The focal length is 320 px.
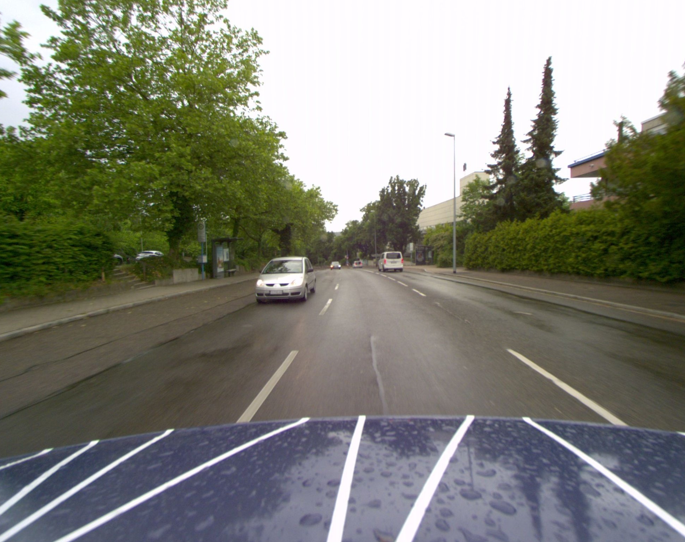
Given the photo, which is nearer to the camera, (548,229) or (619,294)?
(619,294)

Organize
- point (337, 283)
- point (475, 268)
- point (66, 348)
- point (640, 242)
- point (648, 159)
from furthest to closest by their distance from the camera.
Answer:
point (475, 268), point (337, 283), point (640, 242), point (648, 159), point (66, 348)

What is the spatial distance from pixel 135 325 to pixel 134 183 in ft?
27.0

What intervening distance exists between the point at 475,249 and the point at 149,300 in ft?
70.0

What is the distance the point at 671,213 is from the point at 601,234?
3.26 meters

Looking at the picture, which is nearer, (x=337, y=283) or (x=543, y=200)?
(x=337, y=283)

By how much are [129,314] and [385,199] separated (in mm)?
49878

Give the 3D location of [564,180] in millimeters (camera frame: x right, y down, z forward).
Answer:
(15365, -6249, 20877)

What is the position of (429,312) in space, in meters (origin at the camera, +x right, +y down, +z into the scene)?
(2.41, 1.10, 8.62)

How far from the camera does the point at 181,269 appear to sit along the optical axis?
732 inches

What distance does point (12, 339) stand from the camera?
692 cm

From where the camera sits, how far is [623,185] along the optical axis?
8.44m

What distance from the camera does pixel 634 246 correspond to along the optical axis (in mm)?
10585

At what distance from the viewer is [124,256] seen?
15.6 m

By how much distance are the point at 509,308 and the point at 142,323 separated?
32.7 ft

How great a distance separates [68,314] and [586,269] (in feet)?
59.8

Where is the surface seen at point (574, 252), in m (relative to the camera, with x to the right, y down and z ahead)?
(10.43, -0.84, 13.67)

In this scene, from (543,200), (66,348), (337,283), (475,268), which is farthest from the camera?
(475,268)

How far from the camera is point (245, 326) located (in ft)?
26.4

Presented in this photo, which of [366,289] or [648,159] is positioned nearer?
[648,159]

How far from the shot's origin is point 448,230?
140 ft

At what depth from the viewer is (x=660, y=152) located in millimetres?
6874

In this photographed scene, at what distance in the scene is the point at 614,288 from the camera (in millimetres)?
11467
